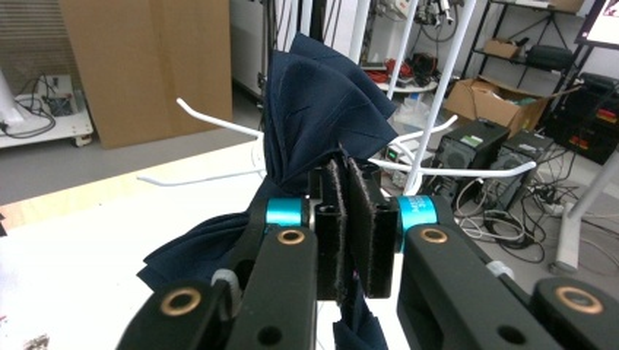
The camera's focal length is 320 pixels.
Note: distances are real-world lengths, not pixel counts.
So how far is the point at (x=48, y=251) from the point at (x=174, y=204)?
approximately 14.6cm
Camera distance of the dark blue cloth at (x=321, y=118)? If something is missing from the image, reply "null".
approximately 13.3cm
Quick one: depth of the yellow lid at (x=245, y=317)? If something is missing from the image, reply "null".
null
